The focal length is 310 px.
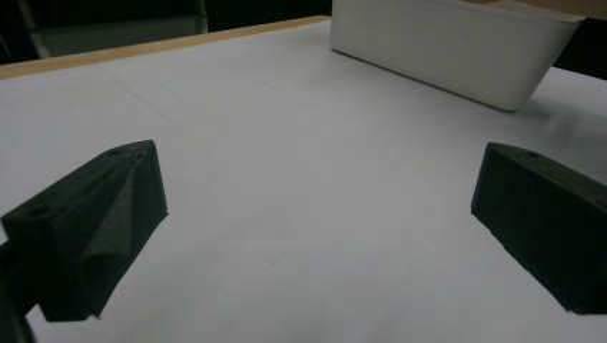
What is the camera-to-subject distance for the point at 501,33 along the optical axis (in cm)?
30.6

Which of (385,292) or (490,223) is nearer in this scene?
(490,223)

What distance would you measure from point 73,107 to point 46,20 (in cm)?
146.0

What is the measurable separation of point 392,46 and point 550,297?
1.031 ft

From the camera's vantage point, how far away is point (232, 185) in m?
0.21

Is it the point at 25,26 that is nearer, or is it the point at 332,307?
the point at 332,307

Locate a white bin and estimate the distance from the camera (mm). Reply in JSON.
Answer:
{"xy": [443, 49], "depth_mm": 348}

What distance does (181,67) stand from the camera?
36.5 cm

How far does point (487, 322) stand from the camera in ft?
0.50

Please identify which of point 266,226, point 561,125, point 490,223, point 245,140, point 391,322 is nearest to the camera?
point 490,223

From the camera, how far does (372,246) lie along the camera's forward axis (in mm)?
184

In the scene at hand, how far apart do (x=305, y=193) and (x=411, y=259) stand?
7.9cm

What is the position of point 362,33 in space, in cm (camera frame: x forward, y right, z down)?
(40.3, 7.7, -18.0)

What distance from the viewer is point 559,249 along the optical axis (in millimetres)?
70

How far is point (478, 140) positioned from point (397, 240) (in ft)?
0.55

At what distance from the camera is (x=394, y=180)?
0.768ft

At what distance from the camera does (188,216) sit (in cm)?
18.9

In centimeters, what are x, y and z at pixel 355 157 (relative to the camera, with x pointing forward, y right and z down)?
(25.3, 4.2, -1.1)
